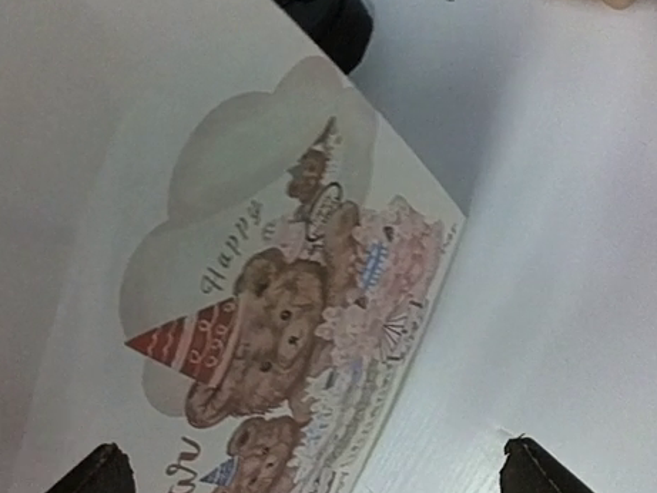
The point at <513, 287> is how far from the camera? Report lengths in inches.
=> 9.8 inches
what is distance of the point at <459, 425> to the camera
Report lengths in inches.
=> 9.7 inches
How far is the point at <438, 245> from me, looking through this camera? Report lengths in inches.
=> 9.8 inches
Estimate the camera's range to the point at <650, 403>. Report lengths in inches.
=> 7.9 inches
